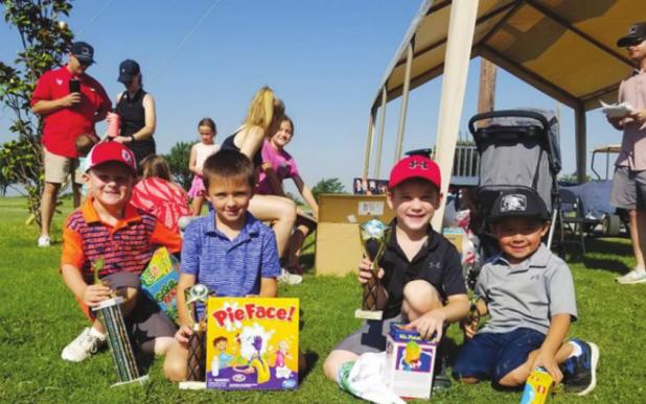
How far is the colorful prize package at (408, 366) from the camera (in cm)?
228.9
